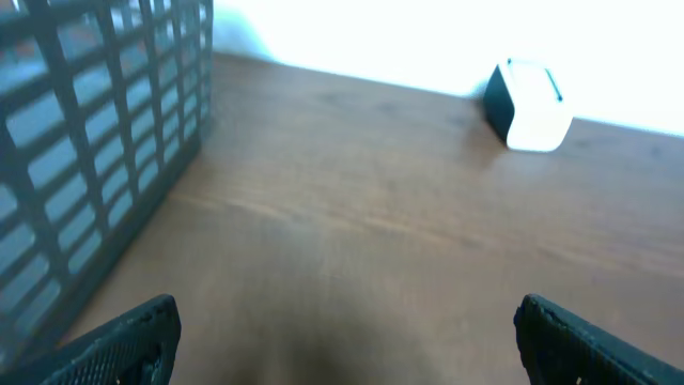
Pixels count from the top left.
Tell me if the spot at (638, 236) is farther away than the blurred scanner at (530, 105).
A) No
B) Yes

A) No

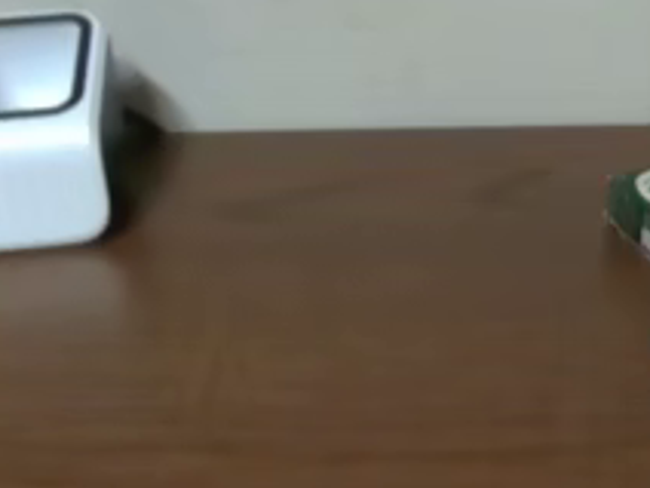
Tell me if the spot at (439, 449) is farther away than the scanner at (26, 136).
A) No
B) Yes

A) No

